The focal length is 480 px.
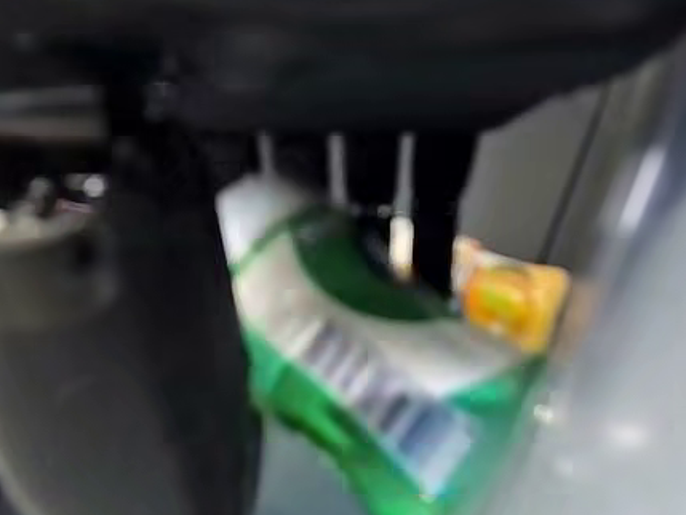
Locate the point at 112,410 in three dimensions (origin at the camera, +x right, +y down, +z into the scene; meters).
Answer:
(-0.029, 0.019, 0.063)

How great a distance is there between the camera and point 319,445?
9.3 cm

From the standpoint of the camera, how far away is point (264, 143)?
0.354 feet

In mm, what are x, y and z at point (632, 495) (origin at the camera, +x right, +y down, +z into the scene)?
(37, 30, 62)

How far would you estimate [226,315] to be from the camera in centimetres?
6.9

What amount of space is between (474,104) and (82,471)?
70 mm

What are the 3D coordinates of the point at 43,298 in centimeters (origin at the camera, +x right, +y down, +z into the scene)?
(-3.2, 0.4, 5.4)

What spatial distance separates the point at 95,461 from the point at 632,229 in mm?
80

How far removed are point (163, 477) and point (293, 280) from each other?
0.043 meters

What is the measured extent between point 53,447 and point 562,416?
0.073 meters

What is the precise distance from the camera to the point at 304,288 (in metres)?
0.102

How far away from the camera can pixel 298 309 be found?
99mm

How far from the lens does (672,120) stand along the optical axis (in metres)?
0.064

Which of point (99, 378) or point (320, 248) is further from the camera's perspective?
point (320, 248)

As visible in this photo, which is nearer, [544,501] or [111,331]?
[111,331]

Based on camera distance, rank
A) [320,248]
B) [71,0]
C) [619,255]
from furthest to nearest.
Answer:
[320,248], [619,255], [71,0]

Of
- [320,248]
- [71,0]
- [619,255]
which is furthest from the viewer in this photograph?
[320,248]

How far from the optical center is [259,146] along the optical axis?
9.7cm

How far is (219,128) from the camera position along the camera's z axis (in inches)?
2.54

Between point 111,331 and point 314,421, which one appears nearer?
point 111,331

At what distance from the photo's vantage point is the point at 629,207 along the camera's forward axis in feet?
0.226

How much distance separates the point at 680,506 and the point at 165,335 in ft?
0.206

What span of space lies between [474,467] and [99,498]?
0.194ft
